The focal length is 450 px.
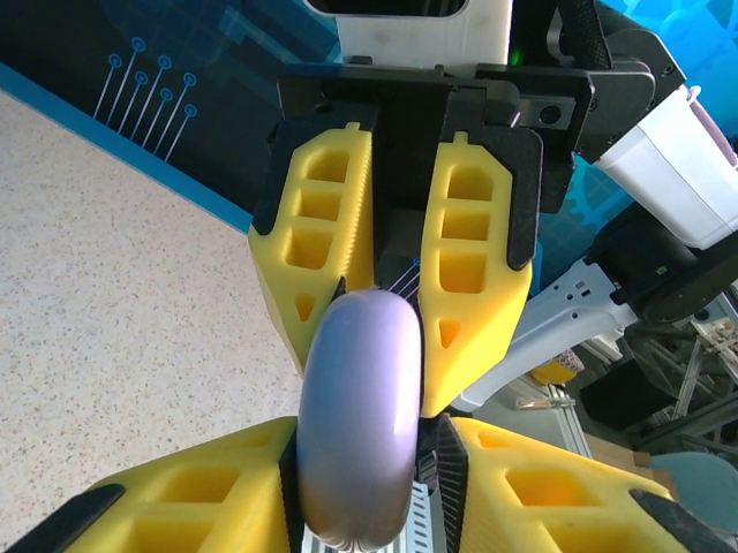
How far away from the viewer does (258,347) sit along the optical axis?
55.5 cm

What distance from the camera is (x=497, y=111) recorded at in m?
0.115

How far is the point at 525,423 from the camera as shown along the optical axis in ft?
2.697

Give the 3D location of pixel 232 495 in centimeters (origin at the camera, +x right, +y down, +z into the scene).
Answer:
(-1.8, 3.0, 6.0)

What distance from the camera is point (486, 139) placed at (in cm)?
11.2

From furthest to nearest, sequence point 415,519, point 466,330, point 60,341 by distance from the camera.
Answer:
1. point 415,519
2. point 60,341
3. point 466,330

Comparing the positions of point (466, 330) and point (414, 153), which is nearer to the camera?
point (466, 330)

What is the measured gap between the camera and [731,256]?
340 millimetres

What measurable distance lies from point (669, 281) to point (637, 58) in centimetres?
23.1

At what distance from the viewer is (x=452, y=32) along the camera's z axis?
13.0 cm

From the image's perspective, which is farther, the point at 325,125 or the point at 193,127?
the point at 193,127

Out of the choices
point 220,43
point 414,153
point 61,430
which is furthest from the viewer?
point 220,43

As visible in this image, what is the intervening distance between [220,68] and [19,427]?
0.483m

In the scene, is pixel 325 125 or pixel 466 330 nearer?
pixel 466 330

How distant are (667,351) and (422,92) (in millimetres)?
4048

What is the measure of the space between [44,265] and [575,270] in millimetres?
526

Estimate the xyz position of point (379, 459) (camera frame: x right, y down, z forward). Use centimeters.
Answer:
(0.2, 2.8, 6.8)

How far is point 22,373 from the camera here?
0.376 m

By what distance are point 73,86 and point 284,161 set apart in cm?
69.0

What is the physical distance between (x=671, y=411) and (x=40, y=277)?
3719 mm

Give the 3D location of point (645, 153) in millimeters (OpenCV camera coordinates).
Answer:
(168, -74, 270)

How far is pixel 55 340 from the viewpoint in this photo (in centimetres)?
41.0

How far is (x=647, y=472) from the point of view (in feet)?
5.054
